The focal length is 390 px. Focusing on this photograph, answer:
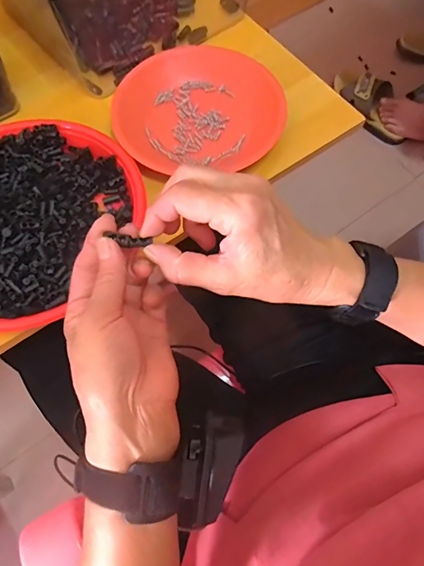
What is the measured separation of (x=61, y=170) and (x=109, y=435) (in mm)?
315

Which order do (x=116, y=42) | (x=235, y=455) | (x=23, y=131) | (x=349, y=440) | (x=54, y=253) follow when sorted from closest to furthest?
1. (x=235, y=455)
2. (x=349, y=440)
3. (x=54, y=253)
4. (x=23, y=131)
5. (x=116, y=42)

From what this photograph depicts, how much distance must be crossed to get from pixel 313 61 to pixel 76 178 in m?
1.312

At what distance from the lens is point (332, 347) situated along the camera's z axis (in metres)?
0.467

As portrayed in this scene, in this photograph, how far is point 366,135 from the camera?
1104mm

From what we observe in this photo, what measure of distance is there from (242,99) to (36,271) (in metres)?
0.310

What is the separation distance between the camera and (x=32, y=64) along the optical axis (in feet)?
1.698

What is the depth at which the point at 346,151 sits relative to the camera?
1.105 metres

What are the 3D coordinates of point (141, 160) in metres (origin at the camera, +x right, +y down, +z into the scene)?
(-0.076, -0.132, 0.428)

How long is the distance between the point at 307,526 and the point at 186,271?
0.177 meters

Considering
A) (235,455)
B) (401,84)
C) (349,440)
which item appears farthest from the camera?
(401,84)

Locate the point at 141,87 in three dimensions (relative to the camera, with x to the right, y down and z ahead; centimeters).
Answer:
(-8.5, -23.5, 47.7)

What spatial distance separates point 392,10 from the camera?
51.16 inches

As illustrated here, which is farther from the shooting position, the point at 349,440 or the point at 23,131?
the point at 23,131

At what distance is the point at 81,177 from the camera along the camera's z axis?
426 mm

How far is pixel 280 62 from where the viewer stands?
0.521m

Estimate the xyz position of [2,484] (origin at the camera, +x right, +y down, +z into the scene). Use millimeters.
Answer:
(-414, 399, 784)

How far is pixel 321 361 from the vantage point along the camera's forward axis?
0.473m

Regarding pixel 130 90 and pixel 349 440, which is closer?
pixel 349 440

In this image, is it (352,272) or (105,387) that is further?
(352,272)

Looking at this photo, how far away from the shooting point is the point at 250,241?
0.234 metres

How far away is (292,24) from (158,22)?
107.8cm

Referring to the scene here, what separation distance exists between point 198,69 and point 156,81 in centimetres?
5.5
